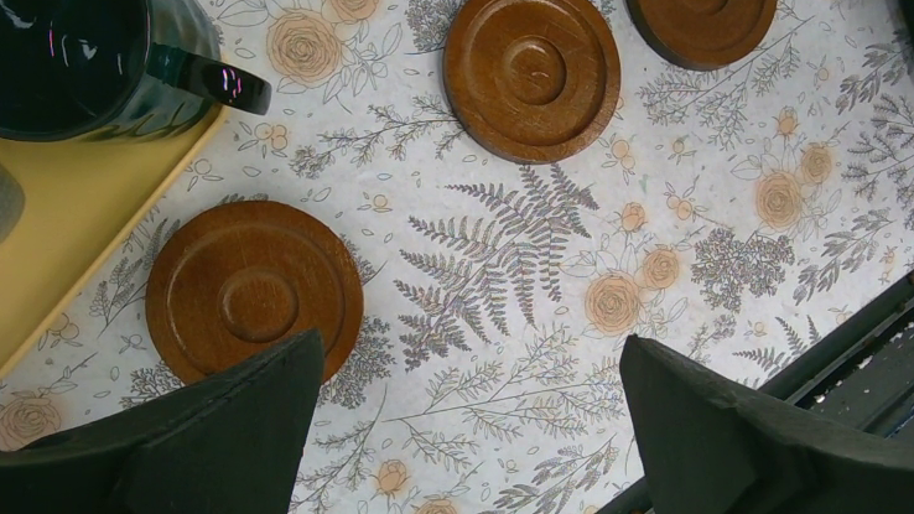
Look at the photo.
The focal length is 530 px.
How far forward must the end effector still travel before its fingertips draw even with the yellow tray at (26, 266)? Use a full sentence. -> Measured along the approach axis, the fingertips are short of the yellow tray at (26, 266) by 9.3 cm.
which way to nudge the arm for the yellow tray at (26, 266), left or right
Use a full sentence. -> In this image, the yellow tray at (26, 266) sits on the gripper's left.
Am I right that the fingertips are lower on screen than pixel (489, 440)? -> No.
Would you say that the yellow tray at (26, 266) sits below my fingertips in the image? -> No.
